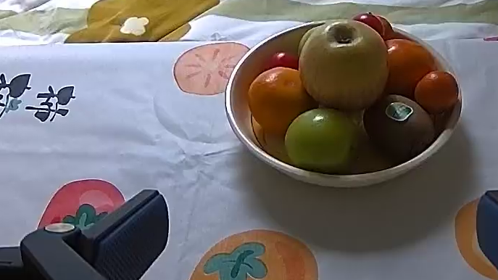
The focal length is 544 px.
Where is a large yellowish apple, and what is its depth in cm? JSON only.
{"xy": [344, 65], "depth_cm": 40.9}
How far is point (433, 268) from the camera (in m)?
0.366
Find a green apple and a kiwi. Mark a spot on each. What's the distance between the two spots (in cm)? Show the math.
Green apple: at (323, 139), depth ≈ 39.9 cm
Kiwi: at (400, 125), depth ≈ 41.8 cm
Difference across the image ≈ 6.1 cm
Depth difference = 41.8 - 39.9 = 1.9 cm
Straight-line distance = √(difference across the image² + depth difference²) = √(6.1² + 1.9²) = 6.4 cm
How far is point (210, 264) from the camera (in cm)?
37.3
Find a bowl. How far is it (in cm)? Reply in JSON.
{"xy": [344, 175], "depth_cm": 41.3}
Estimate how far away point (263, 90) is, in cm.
44.7
